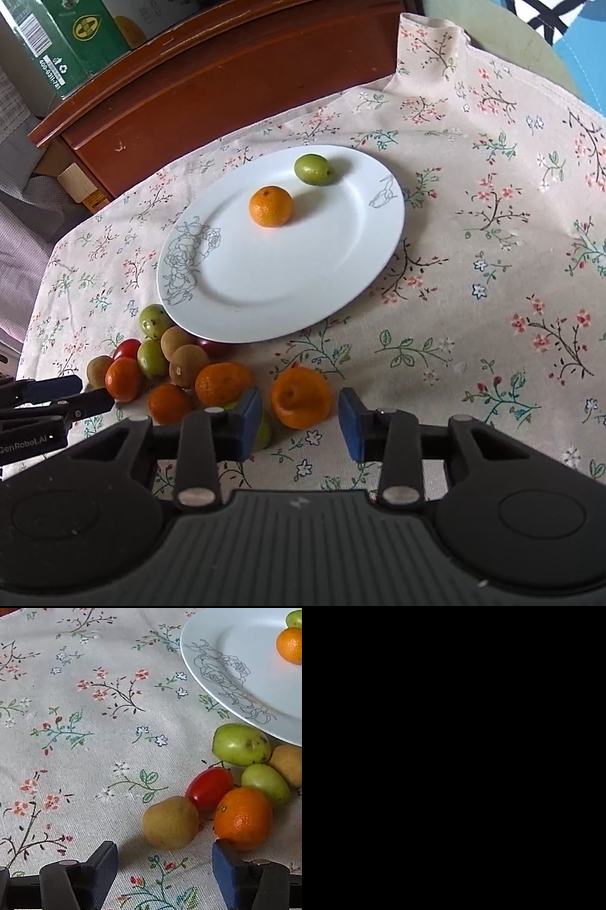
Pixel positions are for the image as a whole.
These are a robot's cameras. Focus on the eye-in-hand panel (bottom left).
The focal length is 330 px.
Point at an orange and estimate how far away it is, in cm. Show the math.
Pixel: (242, 818)
Edge pixels: (216, 808), (270, 827)
Span in pixels = √((270 − 216)² + (827 − 808)²) = 57 px
Real span ≈ 3.0 cm
Distance = focal length × real span ÷ span in pixels = 330 × 3.0 ÷ 57 = 17.4 cm
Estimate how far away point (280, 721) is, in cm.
21.3
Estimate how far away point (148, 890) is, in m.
0.16
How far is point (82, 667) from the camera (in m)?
0.26
